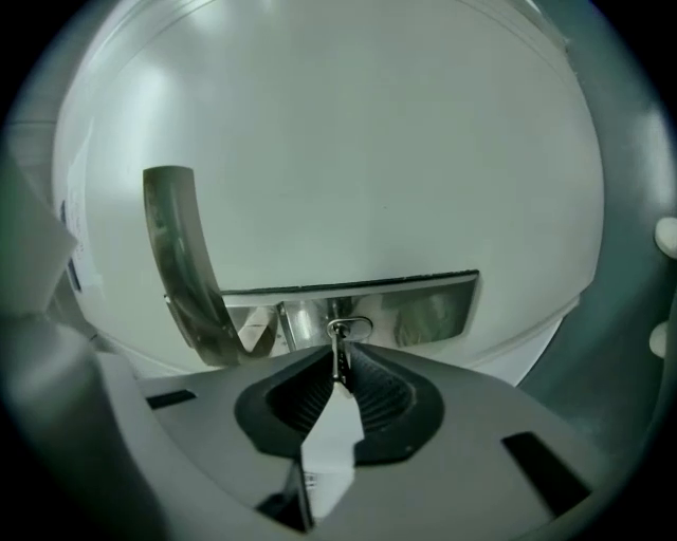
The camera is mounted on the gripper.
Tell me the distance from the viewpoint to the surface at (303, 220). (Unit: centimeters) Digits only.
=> 11.5
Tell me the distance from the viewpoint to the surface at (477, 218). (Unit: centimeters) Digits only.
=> 12.0
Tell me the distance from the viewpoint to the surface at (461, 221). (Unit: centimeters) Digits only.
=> 12.0
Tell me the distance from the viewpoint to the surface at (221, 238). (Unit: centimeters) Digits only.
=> 11.4
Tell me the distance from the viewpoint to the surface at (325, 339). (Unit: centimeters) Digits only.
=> 14.0
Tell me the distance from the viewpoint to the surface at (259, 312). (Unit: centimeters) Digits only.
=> 12.3
